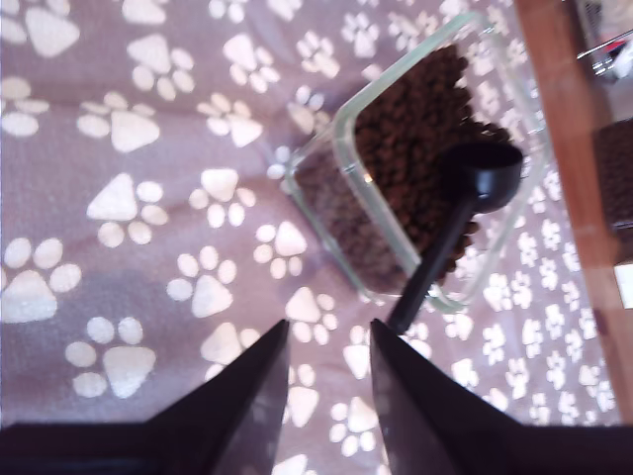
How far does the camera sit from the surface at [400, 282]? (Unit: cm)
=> 23 cm
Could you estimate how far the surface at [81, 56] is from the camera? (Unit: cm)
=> 19 cm
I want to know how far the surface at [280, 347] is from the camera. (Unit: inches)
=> 4 in
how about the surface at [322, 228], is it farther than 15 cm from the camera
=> yes
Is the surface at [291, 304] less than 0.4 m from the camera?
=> yes
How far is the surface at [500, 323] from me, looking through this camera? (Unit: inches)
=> 14 in
